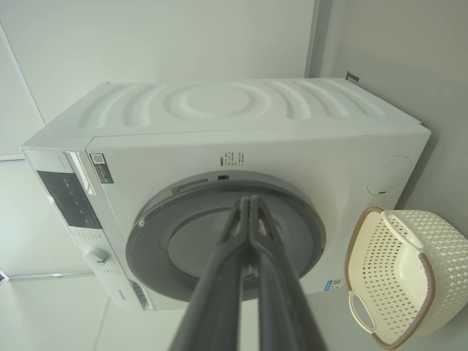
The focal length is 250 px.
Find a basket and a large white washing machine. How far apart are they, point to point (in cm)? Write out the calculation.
Basket: at (432, 274), depth ≈ 34.5 cm
Large white washing machine: at (151, 156), depth ≈ 39.5 cm
Gap across the image ≈ 45.7 cm
Depth gap = 39.5 - 34.5 = 5.0 cm
Total distance = √(gap across the image² + depth gap²) = √(45.7² + 5.0²) = 46.0 cm
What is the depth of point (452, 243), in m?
0.38
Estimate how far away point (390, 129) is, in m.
0.43
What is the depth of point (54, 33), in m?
0.77
